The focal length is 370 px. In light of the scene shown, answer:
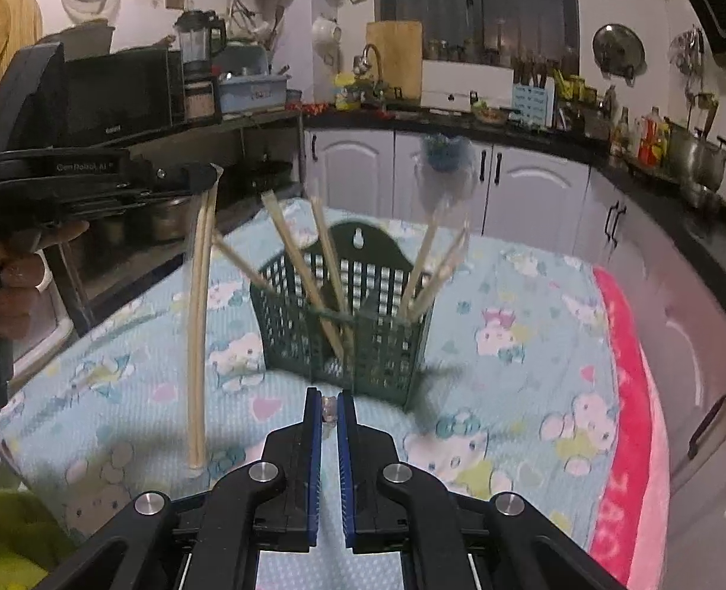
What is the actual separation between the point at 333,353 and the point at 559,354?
0.971ft

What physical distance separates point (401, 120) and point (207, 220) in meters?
1.37

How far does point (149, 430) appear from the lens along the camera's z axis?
31.3cm

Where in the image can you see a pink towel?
(629, 455)

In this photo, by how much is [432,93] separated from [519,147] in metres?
0.76

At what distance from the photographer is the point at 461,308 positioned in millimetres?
518

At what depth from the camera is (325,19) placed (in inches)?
61.14

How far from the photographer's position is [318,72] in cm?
169.9

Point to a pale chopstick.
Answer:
(198, 337)

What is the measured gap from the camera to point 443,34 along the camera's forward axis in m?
1.64

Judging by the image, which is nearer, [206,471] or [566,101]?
[206,471]

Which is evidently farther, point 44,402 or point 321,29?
point 321,29

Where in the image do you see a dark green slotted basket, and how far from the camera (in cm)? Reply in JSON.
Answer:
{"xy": [379, 348], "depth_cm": 33.7}

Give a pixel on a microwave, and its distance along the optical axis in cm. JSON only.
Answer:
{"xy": [118, 93], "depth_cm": 69.6}

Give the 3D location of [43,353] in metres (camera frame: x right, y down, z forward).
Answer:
(-0.842, 0.146, 0.681)

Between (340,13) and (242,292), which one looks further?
(340,13)

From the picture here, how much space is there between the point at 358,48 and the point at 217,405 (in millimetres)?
2079

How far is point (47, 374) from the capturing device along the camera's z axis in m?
0.36

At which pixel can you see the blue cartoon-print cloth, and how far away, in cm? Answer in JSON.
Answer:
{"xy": [510, 396], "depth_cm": 37.3}

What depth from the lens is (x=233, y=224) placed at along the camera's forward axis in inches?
50.57

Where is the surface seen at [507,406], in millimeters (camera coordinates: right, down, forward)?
(158, 118, 360)

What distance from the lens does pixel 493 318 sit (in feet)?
1.63
